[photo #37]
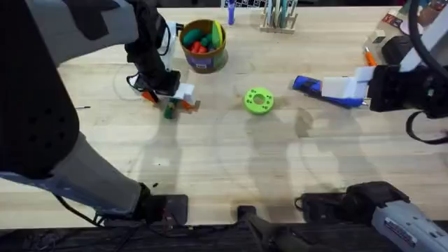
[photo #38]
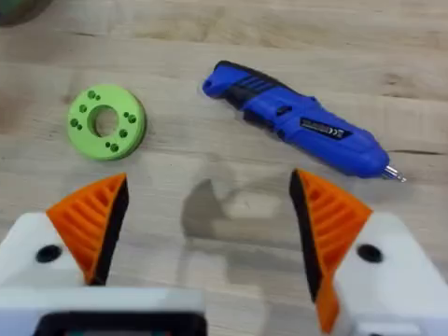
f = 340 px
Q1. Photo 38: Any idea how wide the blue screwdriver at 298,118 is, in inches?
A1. Something like 1.9in.

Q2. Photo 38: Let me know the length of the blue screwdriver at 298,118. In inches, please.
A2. I'd guess 9.2in.

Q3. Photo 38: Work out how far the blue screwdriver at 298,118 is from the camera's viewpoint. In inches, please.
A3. Maybe 13.5in.

